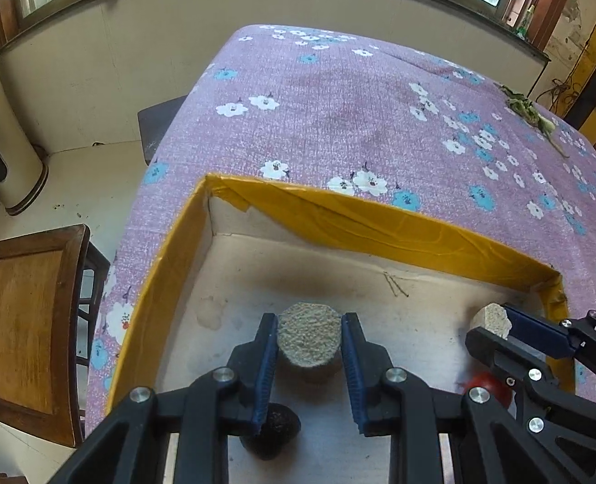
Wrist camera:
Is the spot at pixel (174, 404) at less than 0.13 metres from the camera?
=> Yes
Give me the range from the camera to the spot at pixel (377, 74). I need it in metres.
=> Approx. 0.278 metres
